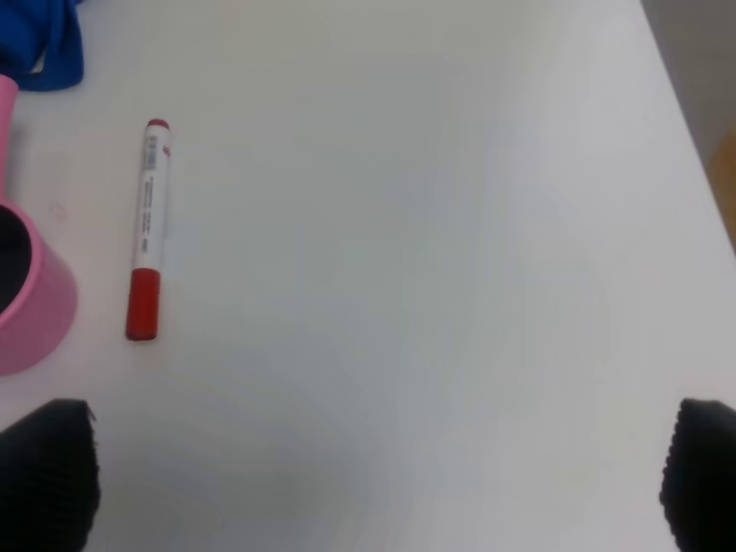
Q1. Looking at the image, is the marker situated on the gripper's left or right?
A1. For the marker, it's left.

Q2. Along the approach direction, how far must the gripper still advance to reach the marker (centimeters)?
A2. Looks like 27.4 centimetres.

